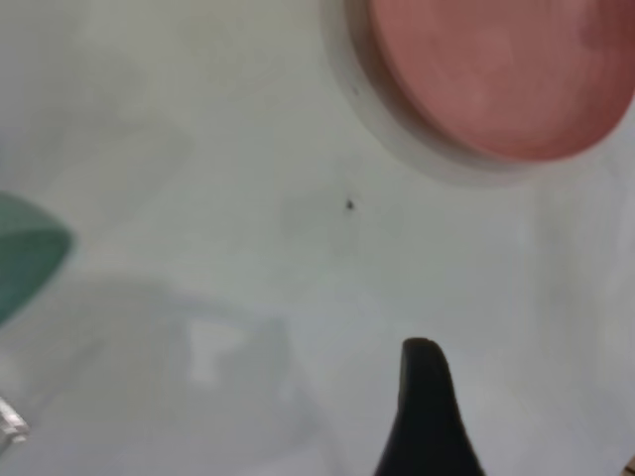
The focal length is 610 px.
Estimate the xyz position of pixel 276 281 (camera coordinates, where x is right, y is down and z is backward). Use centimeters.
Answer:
(-2.5, 1.9, -31.2)

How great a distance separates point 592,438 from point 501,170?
17.8 cm

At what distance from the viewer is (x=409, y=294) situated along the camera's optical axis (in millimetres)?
342

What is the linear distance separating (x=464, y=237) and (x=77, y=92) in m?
0.22

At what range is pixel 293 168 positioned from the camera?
32.3 cm

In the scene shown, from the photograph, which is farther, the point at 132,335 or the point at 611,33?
the point at 611,33

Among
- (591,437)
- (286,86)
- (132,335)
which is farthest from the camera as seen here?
(591,437)

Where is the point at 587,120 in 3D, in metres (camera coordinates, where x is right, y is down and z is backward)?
(0.166, -0.079, -0.387)

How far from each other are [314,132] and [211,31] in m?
0.07

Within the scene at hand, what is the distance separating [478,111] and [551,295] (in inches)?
4.83

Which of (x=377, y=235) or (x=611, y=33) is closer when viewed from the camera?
(x=377, y=235)

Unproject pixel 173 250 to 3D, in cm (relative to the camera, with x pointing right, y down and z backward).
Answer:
(-7.3, 0.2, -29.4)

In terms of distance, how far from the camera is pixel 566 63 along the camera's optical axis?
395mm

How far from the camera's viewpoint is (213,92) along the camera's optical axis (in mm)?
311

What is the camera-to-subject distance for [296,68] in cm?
33.1

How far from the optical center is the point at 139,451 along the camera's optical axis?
0.912 ft

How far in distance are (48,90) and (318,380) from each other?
191 mm

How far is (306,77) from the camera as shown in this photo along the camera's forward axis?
0.33 meters

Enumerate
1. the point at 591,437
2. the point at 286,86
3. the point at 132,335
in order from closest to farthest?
the point at 132,335 → the point at 286,86 → the point at 591,437

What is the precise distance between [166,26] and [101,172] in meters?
0.08

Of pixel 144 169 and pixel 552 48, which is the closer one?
pixel 144 169

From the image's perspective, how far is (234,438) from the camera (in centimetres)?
29.6

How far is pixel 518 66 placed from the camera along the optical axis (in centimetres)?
38.2
